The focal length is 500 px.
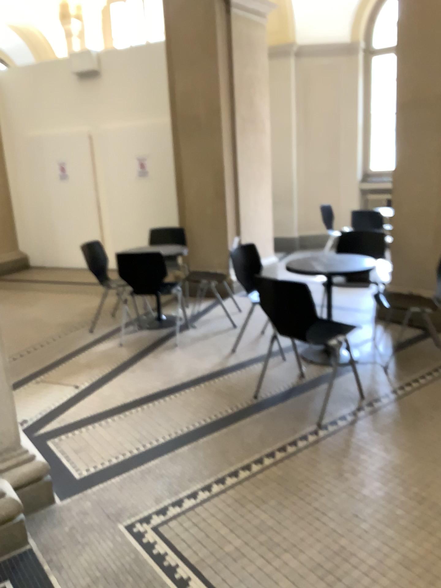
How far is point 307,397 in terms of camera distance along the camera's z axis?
3141 mm

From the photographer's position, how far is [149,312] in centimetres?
488

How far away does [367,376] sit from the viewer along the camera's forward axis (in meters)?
3.38

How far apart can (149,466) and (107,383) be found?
1.13 metres

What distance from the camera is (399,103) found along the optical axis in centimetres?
416

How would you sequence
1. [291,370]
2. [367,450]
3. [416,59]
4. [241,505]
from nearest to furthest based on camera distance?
[241,505] → [367,450] → [291,370] → [416,59]

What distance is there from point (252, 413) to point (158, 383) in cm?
82

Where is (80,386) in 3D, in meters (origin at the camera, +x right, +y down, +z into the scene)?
(-0.99, 0.66, 3.49)

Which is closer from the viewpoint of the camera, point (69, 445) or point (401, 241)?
point (69, 445)

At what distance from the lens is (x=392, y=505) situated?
2.12 m

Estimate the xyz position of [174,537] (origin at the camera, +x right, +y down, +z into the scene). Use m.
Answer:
(-0.19, 0.99, 2.00)

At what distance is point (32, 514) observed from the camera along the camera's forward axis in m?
2.17

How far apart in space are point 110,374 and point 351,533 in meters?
2.19

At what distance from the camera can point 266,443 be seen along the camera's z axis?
104 inches

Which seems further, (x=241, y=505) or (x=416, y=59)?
(x=416, y=59)

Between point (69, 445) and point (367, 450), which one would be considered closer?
point (367, 450)

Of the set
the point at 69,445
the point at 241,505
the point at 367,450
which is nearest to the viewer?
the point at 241,505

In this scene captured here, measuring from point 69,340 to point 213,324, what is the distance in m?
1.33

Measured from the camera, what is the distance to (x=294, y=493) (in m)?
2.23

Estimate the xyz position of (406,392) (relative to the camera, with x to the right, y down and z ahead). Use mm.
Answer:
(1166, 633, 3131)

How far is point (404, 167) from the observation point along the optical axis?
4258mm

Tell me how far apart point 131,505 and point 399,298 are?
220cm

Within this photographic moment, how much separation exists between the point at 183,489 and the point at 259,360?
1.58m
